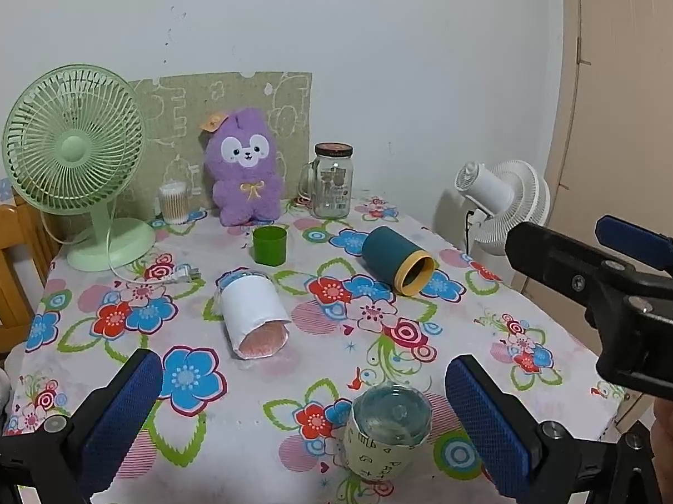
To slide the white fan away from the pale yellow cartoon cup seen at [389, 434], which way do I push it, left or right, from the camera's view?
right
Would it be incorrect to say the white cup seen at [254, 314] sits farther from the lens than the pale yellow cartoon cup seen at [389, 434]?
no
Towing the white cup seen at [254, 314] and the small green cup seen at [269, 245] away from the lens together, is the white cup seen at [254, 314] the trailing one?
yes
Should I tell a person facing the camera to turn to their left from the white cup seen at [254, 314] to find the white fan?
yes
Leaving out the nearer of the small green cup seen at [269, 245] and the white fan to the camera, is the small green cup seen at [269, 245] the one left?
no
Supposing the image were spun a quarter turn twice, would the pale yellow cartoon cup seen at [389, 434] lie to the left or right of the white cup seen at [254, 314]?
left
